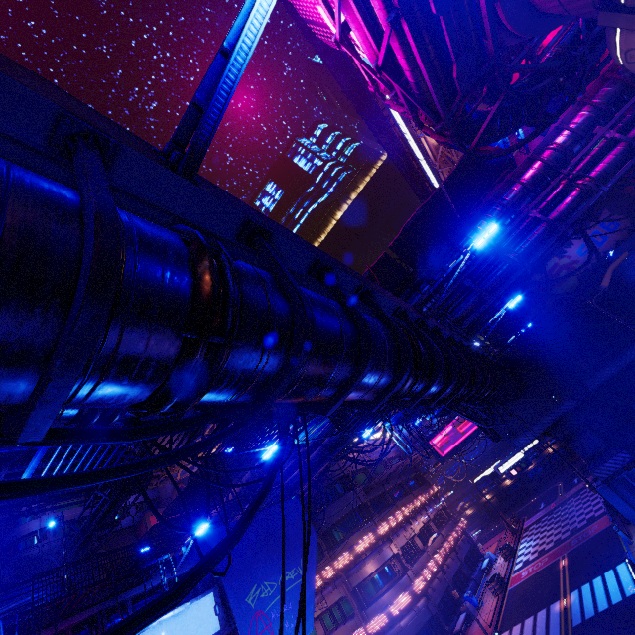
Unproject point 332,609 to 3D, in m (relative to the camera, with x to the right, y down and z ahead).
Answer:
(1.38, 26.16, 28.42)

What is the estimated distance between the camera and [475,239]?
30.1 ft

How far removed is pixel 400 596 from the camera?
2562cm

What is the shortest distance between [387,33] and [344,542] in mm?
34306

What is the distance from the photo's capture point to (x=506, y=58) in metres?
14.5

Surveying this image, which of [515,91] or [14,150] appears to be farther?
[515,91]

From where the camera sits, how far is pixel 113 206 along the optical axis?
2.15 meters

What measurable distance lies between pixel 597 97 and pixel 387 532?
3545 cm

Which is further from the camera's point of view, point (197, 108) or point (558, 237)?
point (558, 237)

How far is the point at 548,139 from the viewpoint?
18688 millimetres

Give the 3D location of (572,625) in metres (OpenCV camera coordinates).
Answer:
(14.20, 17.12, 17.64)

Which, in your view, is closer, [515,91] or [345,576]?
[515,91]

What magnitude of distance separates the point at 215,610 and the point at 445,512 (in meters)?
35.8

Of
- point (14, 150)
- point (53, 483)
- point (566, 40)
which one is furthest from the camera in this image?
point (566, 40)

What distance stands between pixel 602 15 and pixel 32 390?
12.1 metres

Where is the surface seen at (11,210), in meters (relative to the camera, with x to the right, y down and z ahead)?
(-1.72, -0.60, 1.79)

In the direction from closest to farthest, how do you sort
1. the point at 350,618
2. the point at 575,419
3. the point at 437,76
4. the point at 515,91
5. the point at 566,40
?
the point at 437,76 < the point at 515,91 < the point at 566,40 < the point at 575,419 < the point at 350,618

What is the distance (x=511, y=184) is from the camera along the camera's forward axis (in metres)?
19.8

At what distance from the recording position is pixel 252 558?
1681 centimetres

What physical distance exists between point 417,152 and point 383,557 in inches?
1943

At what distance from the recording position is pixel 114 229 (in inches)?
78.7

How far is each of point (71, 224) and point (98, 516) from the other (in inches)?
1275

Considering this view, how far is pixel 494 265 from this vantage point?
1970 cm
